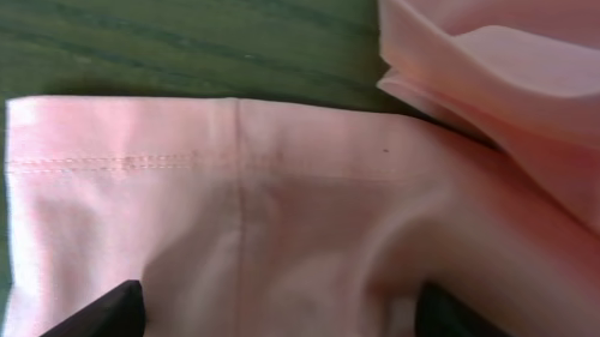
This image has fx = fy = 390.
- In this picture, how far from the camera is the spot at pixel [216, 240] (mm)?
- 99 mm
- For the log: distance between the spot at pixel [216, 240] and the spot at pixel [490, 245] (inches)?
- 2.7 in
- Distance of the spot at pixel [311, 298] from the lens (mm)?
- 100 mm
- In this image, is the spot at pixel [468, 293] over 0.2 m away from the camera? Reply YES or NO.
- NO
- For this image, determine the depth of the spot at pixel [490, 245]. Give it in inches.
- 4.0 in
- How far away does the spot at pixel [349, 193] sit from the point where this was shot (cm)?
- 10.3 cm
